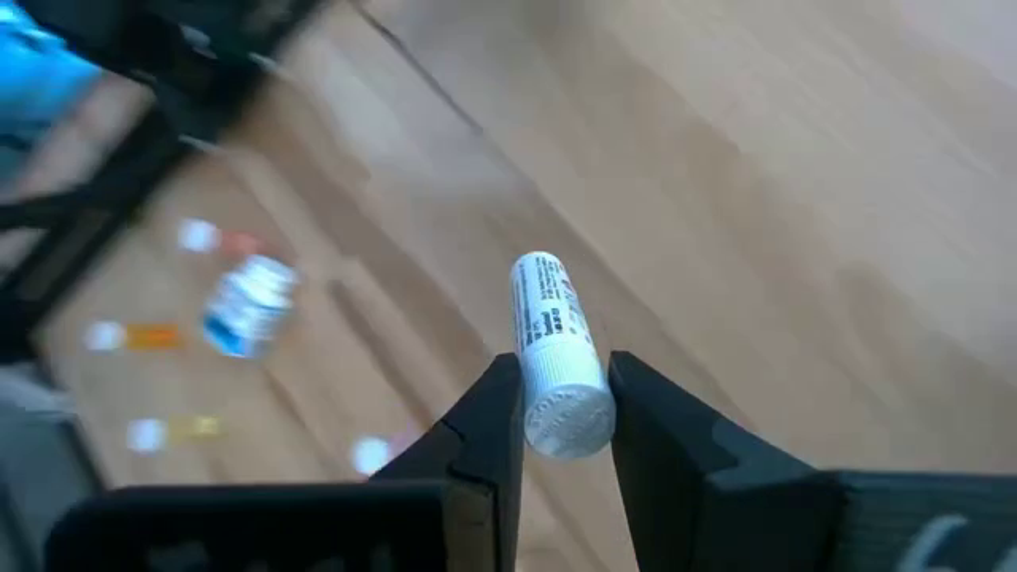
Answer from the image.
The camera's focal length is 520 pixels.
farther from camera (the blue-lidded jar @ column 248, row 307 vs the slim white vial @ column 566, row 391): the blue-lidded jar
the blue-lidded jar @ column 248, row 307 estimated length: 9.0 cm
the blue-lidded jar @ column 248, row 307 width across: 6.1 cm
